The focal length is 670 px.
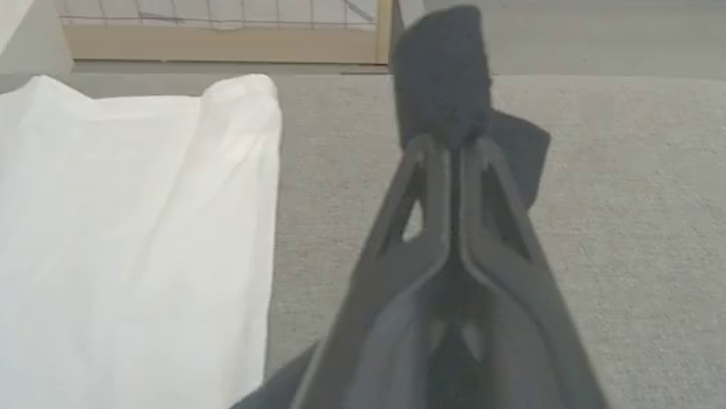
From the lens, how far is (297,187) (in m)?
0.393

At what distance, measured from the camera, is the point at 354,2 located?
0.949m

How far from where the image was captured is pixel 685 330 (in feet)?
1.112

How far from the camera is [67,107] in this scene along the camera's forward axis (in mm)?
425

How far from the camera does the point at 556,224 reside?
1.244 ft

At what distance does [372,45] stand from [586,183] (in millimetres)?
659

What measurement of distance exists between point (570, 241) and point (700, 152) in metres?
0.136

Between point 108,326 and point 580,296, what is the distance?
228mm

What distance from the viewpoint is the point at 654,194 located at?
400 millimetres

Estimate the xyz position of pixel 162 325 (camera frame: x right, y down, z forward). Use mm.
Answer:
(-91, 54, 332)

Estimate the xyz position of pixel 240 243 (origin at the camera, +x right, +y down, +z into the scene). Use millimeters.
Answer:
(-63, 19, 363)

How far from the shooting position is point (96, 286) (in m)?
0.345

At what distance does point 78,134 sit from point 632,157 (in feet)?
1.134

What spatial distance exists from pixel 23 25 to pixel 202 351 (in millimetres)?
720

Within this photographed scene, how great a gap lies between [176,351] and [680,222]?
0.922 ft

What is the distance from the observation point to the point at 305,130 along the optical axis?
0.430 meters

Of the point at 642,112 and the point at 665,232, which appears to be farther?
the point at 642,112

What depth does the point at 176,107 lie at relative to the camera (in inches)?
17.28

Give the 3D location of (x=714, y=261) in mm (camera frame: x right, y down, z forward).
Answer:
(198, 33, 370)
